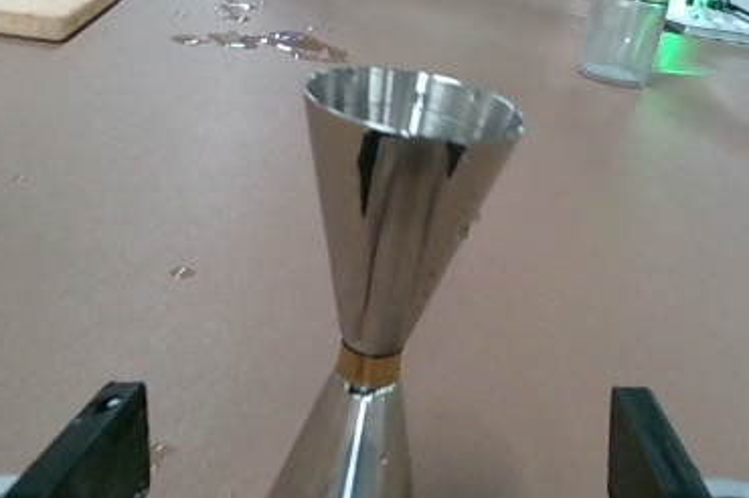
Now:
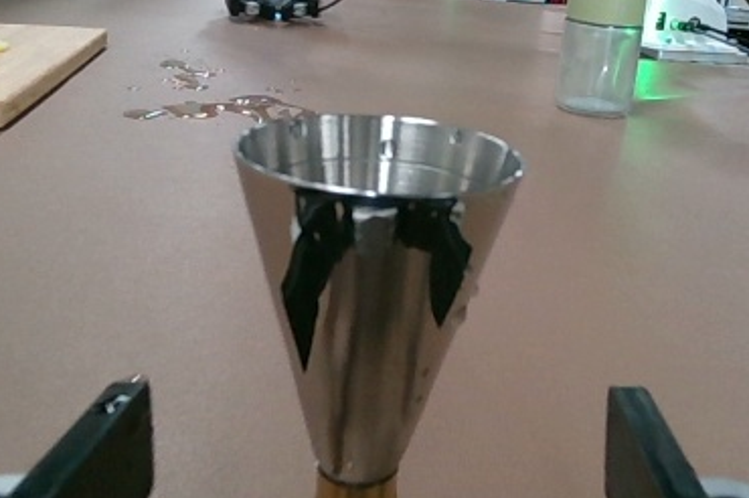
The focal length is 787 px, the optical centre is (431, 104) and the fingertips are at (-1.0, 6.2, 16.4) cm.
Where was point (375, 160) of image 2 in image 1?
[409, 108]
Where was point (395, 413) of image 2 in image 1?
[405, 303]
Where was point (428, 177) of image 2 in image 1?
[449, 125]
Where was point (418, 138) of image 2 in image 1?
[444, 94]
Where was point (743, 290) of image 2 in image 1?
[726, 258]
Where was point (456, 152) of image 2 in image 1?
[473, 108]
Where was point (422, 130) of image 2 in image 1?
[448, 88]
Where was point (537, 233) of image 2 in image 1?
[544, 186]
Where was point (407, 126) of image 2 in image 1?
[437, 83]
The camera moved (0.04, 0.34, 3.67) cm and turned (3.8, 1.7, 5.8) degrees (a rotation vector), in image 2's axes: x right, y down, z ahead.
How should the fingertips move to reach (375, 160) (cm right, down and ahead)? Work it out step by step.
Match in image 1: (409, 108)
Lens distortion: small, but the shift is too small to rely on once the turn is undone
Depth ≈ 14.6 cm
Right of the camera = (x − centre x) × depth / focal length = (375 − 431) × 14.6 / 787 = -1.0 cm
Down from the camera = (y − centre y) × depth / focal length = (160 − 104) × 14.6 / 787 = 1.0 cm
Offset = (right, down, depth) − fingertips = (-1.0, 1.0, 14.6) − (-1.0, 6.2, 16.4) = (0.0, -5.2, -1.8) cm
Between the fingers? no
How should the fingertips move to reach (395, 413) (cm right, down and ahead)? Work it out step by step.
Match in image 1: (405, 303)
Lens distortion: small
Corrected for the turn = (405, 303) rotated by (-3.8, -1.7, -5.8) degrees = (404, 363)
Disparity in y = 363 − 413 = -50 px
Pixels from centre = 363 − 104 = 259 px
Depth = (focal length × move down − pixels from centre × move ahead) / disparity = (787 × 0.34 − 259 × 3.67) / (-50) = (267.58 − 950.53) / (-50) = -682.95 / (-50) = 13.7 cm
Right of the camera = (x − centre x) × depth / focal length = (395 − 431) × 13.7 / 787 = -0.6 cm
Down from the camera = (y − centre y) × depth / focal length = (413 − 104) × 13.7 / 787 = 5.4 cm
Offset = (right, down, depth) − fingertips = (-0.6, 5.4, 13.7) − (-1.0, 6.2, 16.4) = (0.4, -0.8, -2.7) cm
Between the fingers? maybe
